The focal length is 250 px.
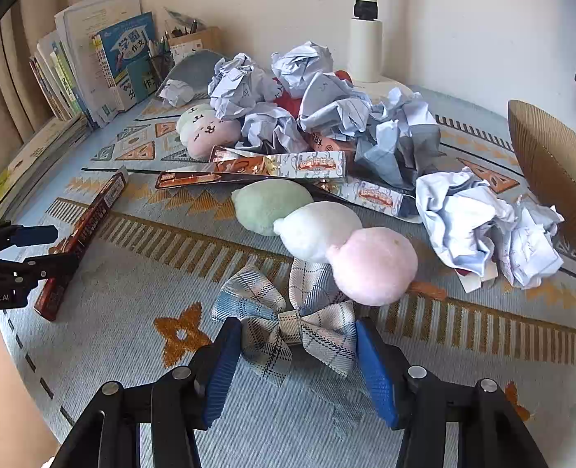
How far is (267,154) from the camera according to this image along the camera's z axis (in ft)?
0.632

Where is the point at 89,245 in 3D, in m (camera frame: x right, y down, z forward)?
(-0.187, 0.006, 0.185)

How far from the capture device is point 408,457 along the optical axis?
0.118 ft

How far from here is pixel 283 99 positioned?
0.616ft

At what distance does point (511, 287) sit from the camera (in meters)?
0.125

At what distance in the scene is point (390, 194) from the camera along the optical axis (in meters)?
0.159

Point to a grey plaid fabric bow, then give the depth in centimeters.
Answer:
(289, 320), 11.1 centimeters

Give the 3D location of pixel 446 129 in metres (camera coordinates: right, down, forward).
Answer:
(0.195, -0.135, 0.251)

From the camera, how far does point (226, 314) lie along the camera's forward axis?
123 mm

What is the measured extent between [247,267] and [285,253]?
0.028m

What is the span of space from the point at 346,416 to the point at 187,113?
1.026ft

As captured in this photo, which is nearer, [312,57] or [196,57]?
[312,57]

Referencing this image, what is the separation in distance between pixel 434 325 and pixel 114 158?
1.306 ft

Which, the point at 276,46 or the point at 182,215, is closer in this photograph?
the point at 182,215

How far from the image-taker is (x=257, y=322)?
0.363ft

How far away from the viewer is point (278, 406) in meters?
0.103

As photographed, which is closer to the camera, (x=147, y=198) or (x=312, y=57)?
(x=312, y=57)

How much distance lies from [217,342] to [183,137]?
215mm
